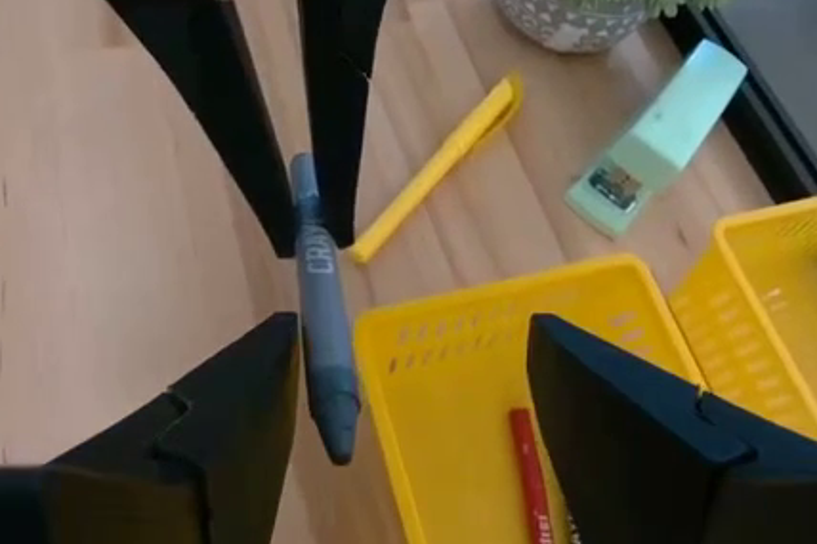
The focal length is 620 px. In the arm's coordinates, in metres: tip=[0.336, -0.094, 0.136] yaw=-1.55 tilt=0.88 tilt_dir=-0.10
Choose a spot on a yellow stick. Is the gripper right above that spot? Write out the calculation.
Yellow stick: at (487, 119)
Going straight down, the gripper lands at: (338, 465)
Offset right in the image ≈ 0.070 m
Offset up in the image ≈ 0.162 m
Image right, in the arm's axes = (cos(yaw), sin(yaw)) = (cos(-1.55), sin(-1.55)) = (0.021, -1.000)
Image up, in the arm's axes = (-sin(yaw), cos(yaw)) = (1.000, 0.021)
Move = offset right × image right + offset up × image up = 0.070 × (0.021, -1.000) + 0.162 × (1.000, 0.021) = (0.163, -0.067) m
New position = tip + move = (0.336, -0.094) + (0.163, -0.067) = (0.499, -0.161) m
Distance to move = √(0.163² + (-0.067)²) = 0.176 m
Lined up (within 0.02 m)? 0.176 ≥ 0.02, so no
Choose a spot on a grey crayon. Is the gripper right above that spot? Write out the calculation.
Grey crayon: at (335, 405)
Going straight down, the gripper lands at: (338, 465)
Offset right in the image ≈ -0.016 m
Offset up in the image ≈ -0.016 m, ignoring height (the point only appears above the landing spot because of the viewpoint)
Image right, in the arm's axes = (cos(yaw), sin(yaw)) = (cos(-1.55), sin(-1.55)) = (0.021, -1.000)
Image up, in the arm's axes = (-sin(yaw), cos(yaw)) = (1.000, 0.021)
Move = offset right × image right + offset up × image up = -0.016 × (0.021, -1.000) + (-0.016) × (1.000, 0.021) = (-0.016, 0.016) m
New position = tip + move = (0.336, -0.094) + (-0.016, 0.016) = (0.320, -0.078) m
Distance to move = √((-0.016)² + 0.016²) = 0.023 m
Lined up (within 0.02 m)? 0.023 ≥ 0.02, so no
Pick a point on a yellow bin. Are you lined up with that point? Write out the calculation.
Yellow bin: at (439, 348)
Going straight down, the gripper lands at: (338, 465)
Offset right in the image ≈ 0.037 m
Offset up in the image ≈ 0.040 m
Image right, in the arm's axes = (cos(yaw), sin(yaw)) = (cos(-1.55), sin(-1.55)) = (0.021, -1.000)
Image up, in the arm's axes = (-sin(yaw), cos(yaw)) = (1.000, 0.021)
Move = offset right × image right + offset up × image up = 0.037 × (0.021, -1.000) + 0.040 × (1.000, 0.021) = (0.041, -0.036) m
New position = tip + move = (0.336, -0.094) + (0.041, -0.036) = (0.377, -0.130) m
Distance to move = √(0.041² + (-0.036)²) = 0.055 m
Lined up (within 0.02 m)? 0.055 ≥ 0.02, so no
